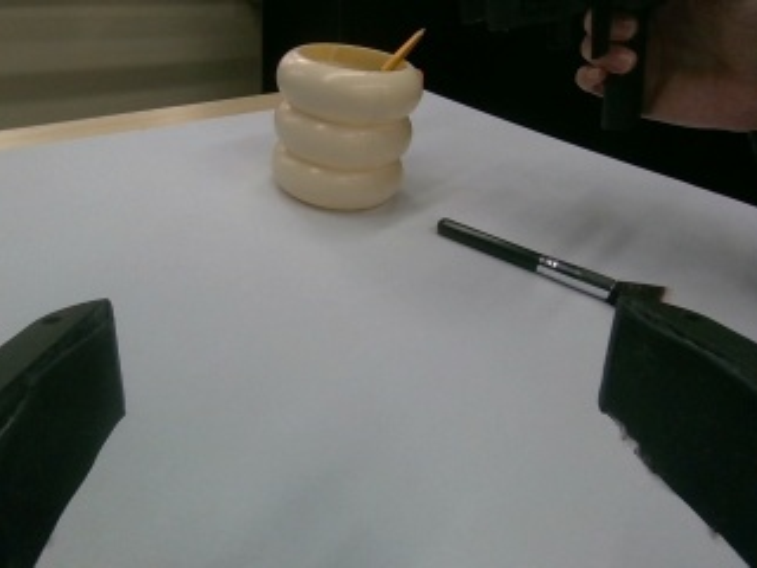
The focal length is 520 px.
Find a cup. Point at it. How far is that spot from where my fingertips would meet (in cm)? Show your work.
Where the fingertips would meet: at (353, 318), depth ≈ 11.4 cm
Cup: at (348, 126), depth ≈ 34.3 cm
Forward = object depth − fingertip depth = 34.3 − 11.4 = 22.9 cm
Right of the fingertips ≈ 1.7 cm
Down from the fingertips ≈ -11.3 cm
Distance = √(forward² + right² + down²) = √(22.9² + 1.7² + (-11.3)²) = 25.6 cm
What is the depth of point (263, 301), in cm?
28.3
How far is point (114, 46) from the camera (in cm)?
150.0
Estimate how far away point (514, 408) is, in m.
0.240
